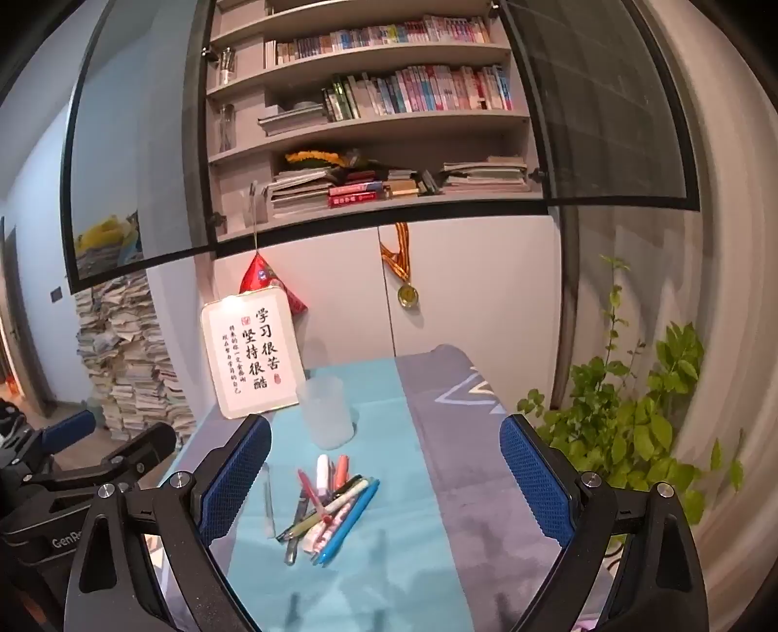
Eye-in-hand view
**Question:** If a sheet slid horizontally across the camera's lens and covered the leafy plant located at [620, 435] before the translucent pen cup located at [322, 400], which side did it come in from, right or left?
A) left
B) right
**Answer:** B

**Question:** Which side of the leafy plant located at [620, 435], right or left in the camera view, faces away from the translucent pen cup located at [322, 400]?
A) right
B) left
**Answer:** A

